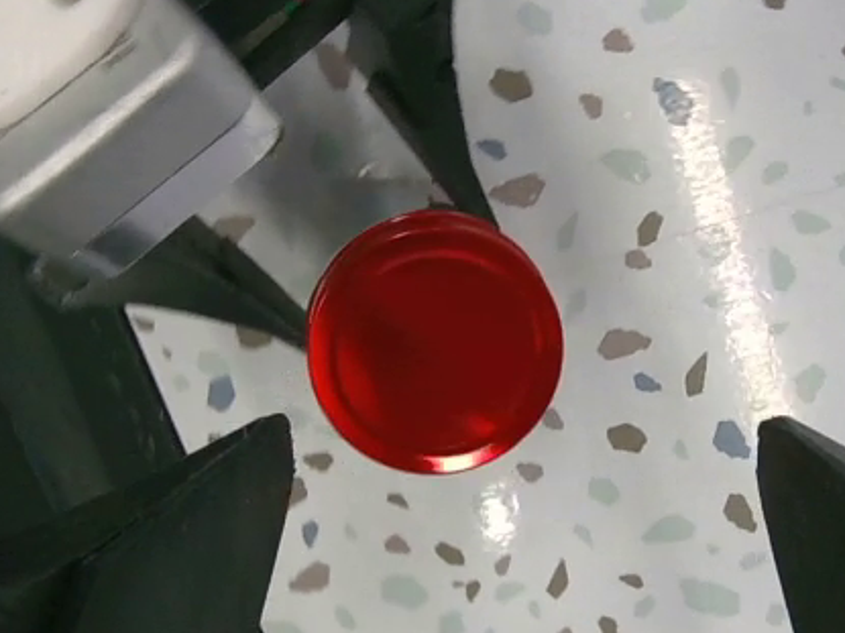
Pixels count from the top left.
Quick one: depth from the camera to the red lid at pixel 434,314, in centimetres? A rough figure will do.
About 19 cm
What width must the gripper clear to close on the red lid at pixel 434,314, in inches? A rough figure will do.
About 2 in
